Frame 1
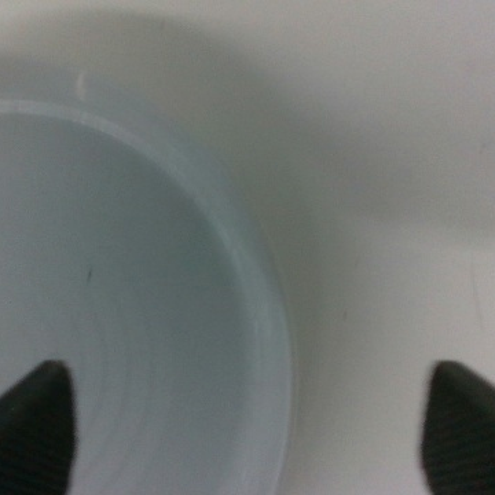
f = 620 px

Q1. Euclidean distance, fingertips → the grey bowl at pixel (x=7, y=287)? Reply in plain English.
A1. The gap is 96 millimeters.

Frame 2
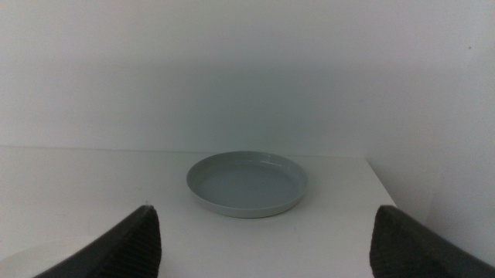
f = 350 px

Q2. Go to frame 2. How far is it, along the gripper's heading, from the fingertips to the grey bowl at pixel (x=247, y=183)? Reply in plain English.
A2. Looks like 397 millimeters.

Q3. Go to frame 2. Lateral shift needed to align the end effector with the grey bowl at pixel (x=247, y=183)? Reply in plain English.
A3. 6 millimeters to the left, roughly.

